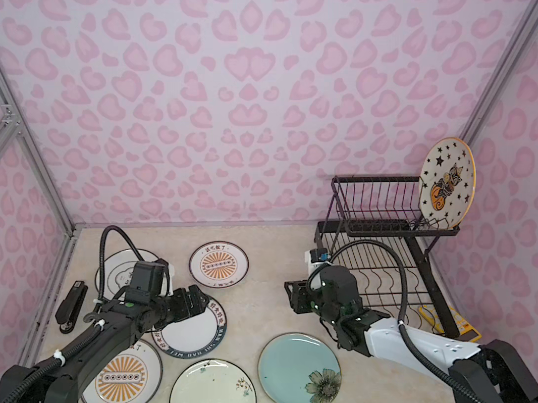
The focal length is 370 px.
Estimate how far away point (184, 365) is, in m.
0.918
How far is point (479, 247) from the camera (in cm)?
101.5
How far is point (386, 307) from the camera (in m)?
1.003
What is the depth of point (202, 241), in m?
1.181
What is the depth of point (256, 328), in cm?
98.8
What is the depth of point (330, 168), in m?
1.104
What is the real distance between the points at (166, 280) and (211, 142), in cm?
48.1
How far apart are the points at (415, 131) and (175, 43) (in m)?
0.677
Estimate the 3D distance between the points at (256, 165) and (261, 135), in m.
0.096
